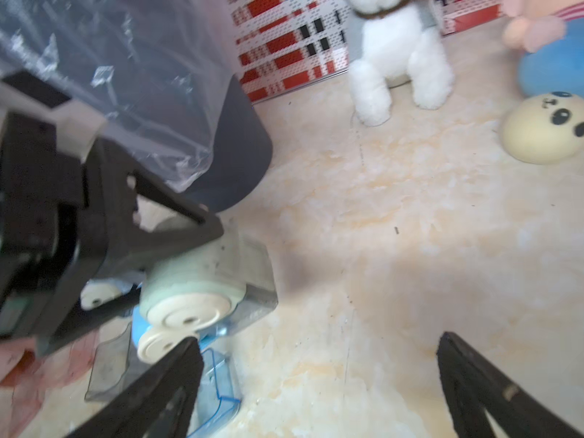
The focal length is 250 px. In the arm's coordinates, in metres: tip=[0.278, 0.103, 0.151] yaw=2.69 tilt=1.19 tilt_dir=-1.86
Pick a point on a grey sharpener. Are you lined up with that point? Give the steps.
Grey sharpener: at (200, 265)
Going straight down, the gripper lands at: (383, 396)
Gap right in the image ≈ -0.079 m
Gap up in the image ≈ 0.051 m
Image right, in the arm's axes = (cos(yaw), sin(yaw)) = (cos(2.69), sin(2.69)) = (-0.900, 0.436)
Image up, in the arm's axes = (-sin(yaw), cos(yaw)) = (-0.436, -0.900)
Move = gap right × image right + gap up × image up = -0.079 × (-0.900, 0.436) + 0.051 × (-0.436, -0.900) = (0.049, -0.080) m
Target = tip + move = (0.278, 0.103) + (0.049, -0.080) = (0.327, 0.023) m
Length of the move = √(0.049² + (-0.080)²) = 0.094 m
Lined up (within 0.02 m)? 0.094 ≥ 0.02, so no
